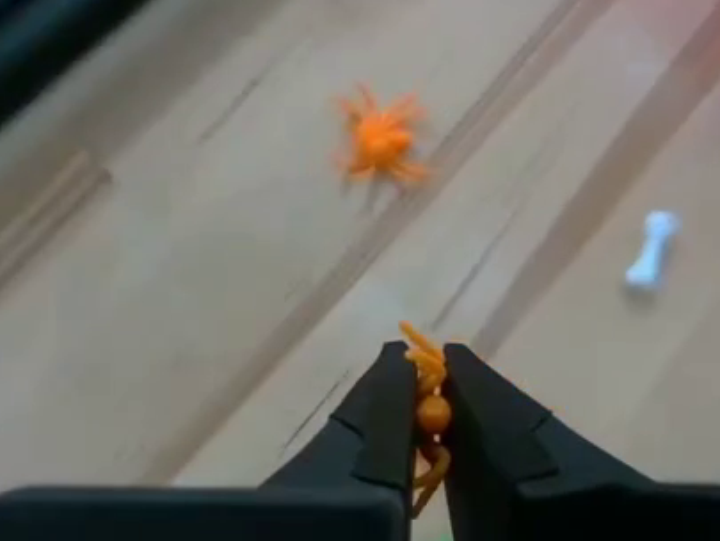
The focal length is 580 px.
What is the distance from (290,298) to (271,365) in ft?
0.06

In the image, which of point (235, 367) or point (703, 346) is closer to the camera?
point (235, 367)

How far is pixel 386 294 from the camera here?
0.530 ft

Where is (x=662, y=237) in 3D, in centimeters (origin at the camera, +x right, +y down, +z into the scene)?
(9.3, -1.0, 17.5)

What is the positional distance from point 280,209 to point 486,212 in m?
0.06

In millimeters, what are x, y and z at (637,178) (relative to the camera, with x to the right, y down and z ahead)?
(87, -29, 179)

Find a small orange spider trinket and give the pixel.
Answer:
[425, 408]

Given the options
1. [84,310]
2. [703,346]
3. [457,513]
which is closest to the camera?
[457,513]

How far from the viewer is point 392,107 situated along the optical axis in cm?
16.8

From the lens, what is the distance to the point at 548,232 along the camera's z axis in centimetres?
17.2

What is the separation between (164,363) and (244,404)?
0.02m

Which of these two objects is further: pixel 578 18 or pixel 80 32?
pixel 578 18

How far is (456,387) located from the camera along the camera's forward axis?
0.08 meters

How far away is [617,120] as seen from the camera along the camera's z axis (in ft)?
0.59

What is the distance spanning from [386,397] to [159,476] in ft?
0.31

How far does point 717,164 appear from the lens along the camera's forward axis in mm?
184

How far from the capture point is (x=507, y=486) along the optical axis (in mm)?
59

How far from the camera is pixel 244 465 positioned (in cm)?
15.0
